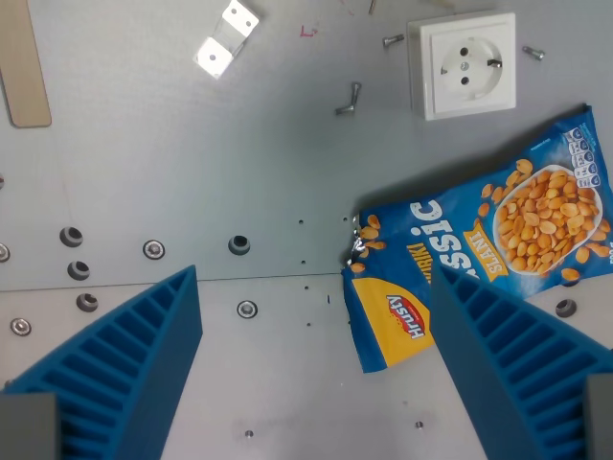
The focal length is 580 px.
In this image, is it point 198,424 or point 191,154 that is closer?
point 191,154

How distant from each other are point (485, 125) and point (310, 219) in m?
0.175

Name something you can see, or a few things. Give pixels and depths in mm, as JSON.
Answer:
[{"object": "peanut bag", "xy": [479, 259], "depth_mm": 515}]

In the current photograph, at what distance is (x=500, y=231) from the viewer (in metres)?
0.511

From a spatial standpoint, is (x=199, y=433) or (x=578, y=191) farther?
(x=199, y=433)

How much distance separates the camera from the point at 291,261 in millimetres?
558

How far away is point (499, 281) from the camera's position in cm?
53.1

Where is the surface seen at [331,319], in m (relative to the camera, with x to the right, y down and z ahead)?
(0.022, 0.084, 0.588)

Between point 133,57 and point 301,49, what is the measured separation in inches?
5.36

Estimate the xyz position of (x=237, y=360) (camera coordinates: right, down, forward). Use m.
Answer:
(-0.076, 0.130, 0.608)

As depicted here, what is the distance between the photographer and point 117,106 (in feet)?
1.609

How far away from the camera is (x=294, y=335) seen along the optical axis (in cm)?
59.6

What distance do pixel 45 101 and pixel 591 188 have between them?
470 millimetres

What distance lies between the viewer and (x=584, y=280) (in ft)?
1.898

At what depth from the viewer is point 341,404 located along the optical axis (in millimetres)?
636

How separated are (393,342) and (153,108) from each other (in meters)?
0.303

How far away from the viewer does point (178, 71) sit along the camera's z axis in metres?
0.479
